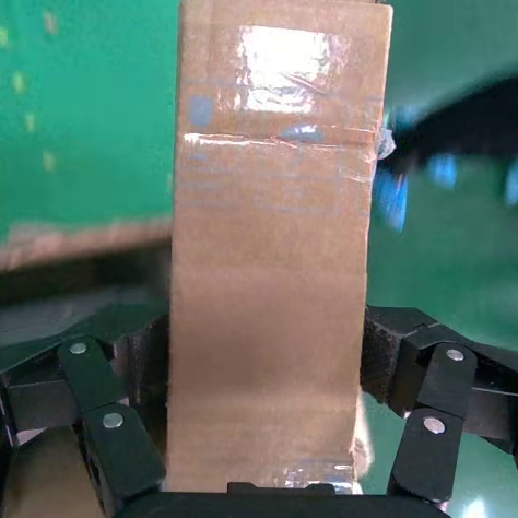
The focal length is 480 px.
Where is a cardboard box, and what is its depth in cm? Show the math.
Position in the image: (282, 66)
Edges: (172, 243), (366, 249)
Size in pixels = √((366 − 172)² + (249 − 243)²) = 194 px
True size ≈ 4.9 cm
Depth = focal length × true size ÷ size in pixels = 480 × 4.9 ÷ 194 = 12.1 cm
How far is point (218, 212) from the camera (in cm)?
11.9
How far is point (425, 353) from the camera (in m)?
0.114
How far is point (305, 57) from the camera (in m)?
0.116
